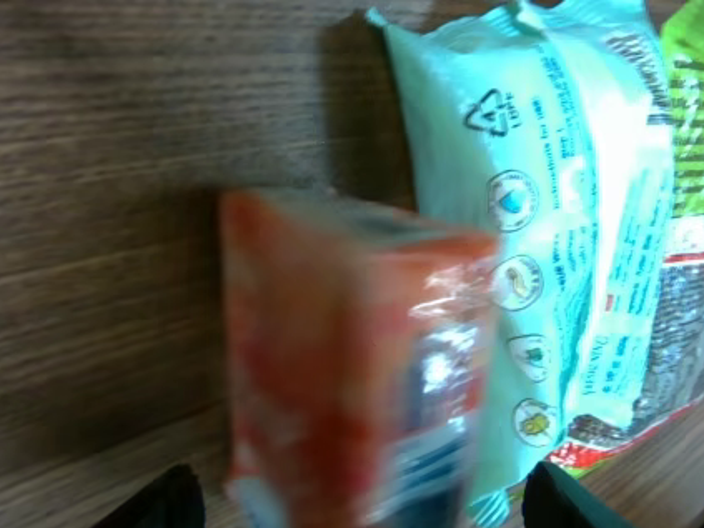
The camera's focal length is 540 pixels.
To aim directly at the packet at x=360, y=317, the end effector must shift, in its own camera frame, up.
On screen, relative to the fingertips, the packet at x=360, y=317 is higher.
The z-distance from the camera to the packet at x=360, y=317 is 0.068 m.
